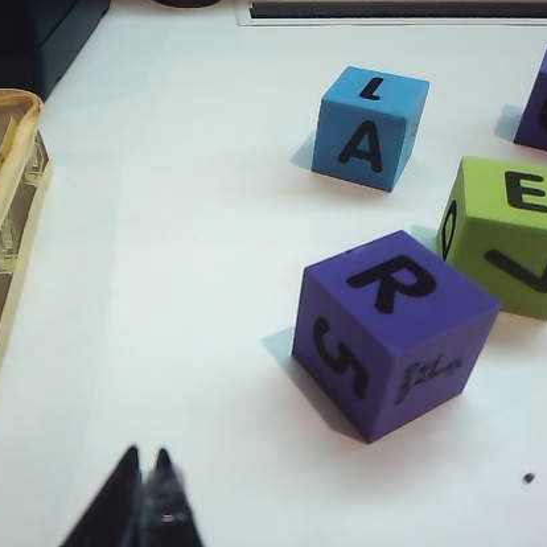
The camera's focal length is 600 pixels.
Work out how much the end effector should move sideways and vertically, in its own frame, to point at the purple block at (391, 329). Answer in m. 0.073 right; 0.051 down
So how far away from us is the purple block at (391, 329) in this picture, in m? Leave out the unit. 0.208
